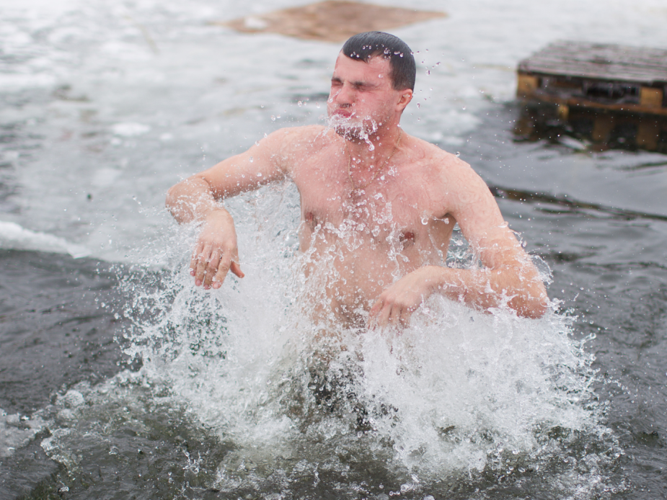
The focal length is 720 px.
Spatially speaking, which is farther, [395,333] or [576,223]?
[576,223]

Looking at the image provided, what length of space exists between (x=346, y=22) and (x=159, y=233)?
23.7 feet

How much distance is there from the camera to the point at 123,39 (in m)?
10.0

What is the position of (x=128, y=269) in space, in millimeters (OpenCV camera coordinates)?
(-1260, 118, 4468)

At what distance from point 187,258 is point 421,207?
119cm

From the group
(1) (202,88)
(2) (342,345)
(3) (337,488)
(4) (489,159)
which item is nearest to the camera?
(3) (337,488)

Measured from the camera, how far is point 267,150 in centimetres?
333

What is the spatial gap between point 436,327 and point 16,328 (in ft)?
7.36

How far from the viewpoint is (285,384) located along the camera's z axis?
3250 mm

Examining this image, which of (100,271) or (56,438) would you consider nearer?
(56,438)

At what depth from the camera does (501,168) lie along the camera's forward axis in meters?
6.08

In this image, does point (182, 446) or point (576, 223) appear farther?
point (576, 223)

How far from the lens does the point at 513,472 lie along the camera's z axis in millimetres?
2798

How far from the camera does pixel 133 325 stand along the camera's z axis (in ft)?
12.7

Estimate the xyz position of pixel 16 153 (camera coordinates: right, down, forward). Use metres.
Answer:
(-2.73, -0.83, 6.29)

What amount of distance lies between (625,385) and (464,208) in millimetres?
1282

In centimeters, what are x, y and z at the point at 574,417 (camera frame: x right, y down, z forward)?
(106, 74, 313)

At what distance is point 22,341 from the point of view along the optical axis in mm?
3731

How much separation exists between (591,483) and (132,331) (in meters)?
2.38

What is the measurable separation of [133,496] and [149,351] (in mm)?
1027

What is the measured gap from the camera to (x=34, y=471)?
2.80 meters

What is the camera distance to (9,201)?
536 centimetres

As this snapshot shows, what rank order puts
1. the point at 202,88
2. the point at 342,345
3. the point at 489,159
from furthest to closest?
the point at 202,88
the point at 489,159
the point at 342,345
